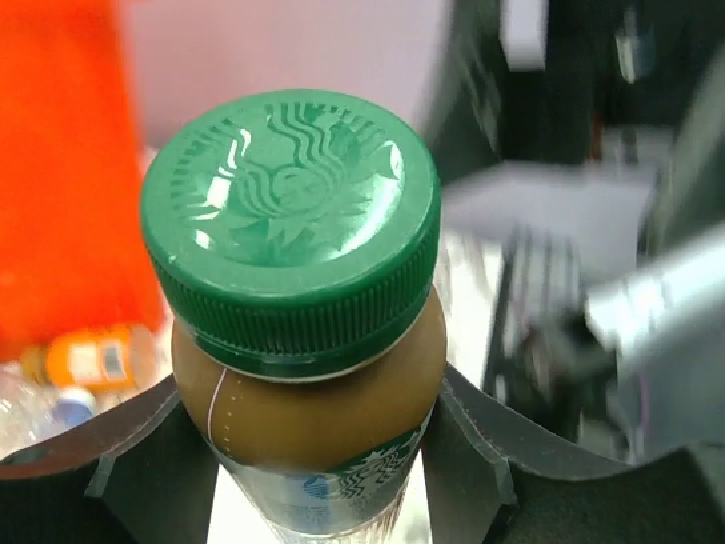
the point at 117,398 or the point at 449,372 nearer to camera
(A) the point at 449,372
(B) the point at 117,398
A
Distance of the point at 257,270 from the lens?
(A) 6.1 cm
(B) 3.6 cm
A
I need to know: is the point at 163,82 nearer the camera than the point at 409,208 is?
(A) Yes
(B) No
B
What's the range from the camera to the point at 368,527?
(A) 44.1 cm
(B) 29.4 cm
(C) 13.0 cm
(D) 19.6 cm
C
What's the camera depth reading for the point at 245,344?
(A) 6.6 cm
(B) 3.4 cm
A
